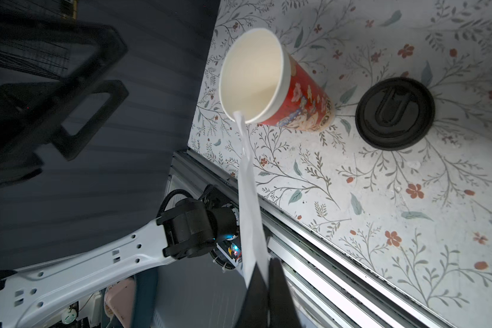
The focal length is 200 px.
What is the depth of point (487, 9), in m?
0.22
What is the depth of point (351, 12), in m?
0.31
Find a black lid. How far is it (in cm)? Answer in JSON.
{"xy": [395, 108], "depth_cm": 25.3}
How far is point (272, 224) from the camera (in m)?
0.38
